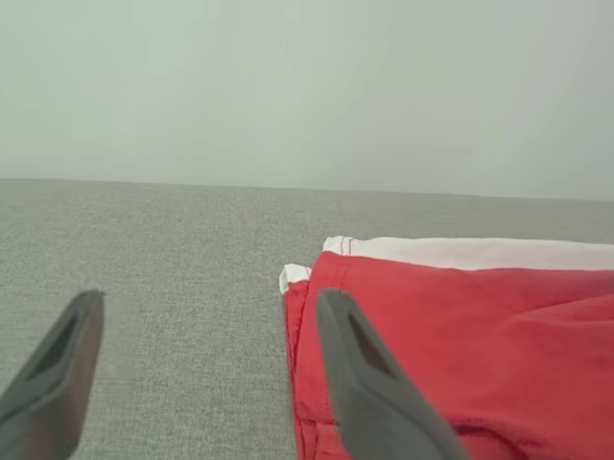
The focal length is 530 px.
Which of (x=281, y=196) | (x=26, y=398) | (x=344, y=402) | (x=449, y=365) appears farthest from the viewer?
(x=281, y=196)

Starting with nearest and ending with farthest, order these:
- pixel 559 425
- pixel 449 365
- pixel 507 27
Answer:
pixel 559 425 → pixel 449 365 → pixel 507 27

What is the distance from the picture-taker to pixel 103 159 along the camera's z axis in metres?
0.61

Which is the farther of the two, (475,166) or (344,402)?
(475,166)

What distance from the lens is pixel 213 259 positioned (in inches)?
13.10

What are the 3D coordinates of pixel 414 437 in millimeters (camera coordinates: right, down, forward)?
(16, 31, 80)

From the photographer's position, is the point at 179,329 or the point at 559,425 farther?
the point at 179,329

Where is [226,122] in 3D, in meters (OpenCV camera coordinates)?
(-0.092, -0.121, 0.612)

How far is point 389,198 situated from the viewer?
461mm

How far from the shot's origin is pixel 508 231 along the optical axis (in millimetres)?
411

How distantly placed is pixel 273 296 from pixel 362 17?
38.5 centimetres

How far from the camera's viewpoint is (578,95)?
0.64 meters

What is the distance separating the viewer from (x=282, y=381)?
0.806 feet

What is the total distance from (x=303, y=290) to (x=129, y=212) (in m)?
0.17

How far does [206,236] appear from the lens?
364 mm

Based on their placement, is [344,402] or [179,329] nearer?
[344,402]

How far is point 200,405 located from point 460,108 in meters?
0.50

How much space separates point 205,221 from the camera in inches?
15.15

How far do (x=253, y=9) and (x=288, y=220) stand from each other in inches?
11.08

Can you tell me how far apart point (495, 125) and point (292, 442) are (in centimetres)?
51.6

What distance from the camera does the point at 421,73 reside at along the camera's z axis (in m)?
0.61

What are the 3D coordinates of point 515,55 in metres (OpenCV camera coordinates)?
(0.211, -0.178, 0.618)

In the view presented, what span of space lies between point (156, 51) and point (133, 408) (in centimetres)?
45.4
